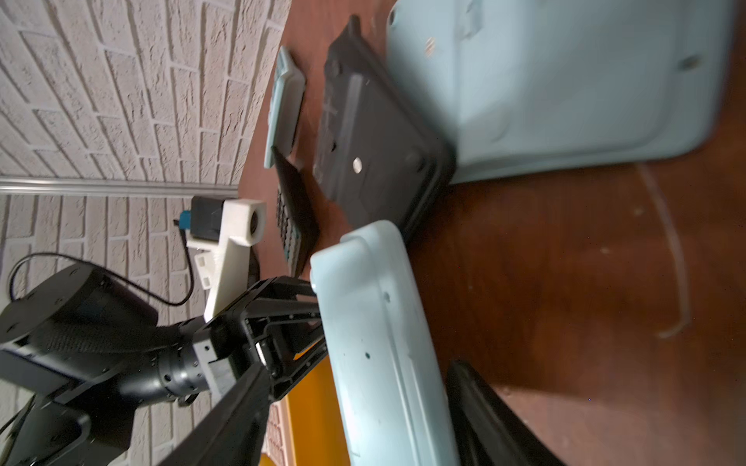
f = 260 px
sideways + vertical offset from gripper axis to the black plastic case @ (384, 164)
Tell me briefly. You'd move 0.012 meters to the right and 0.053 meters up.
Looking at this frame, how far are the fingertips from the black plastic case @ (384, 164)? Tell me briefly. The black plastic case @ (384, 164) is 0.100 meters away.
